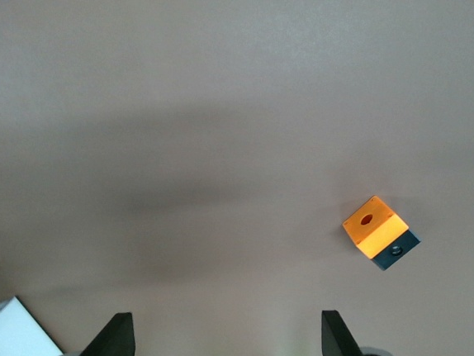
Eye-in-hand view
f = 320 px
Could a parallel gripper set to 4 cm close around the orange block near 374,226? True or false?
false
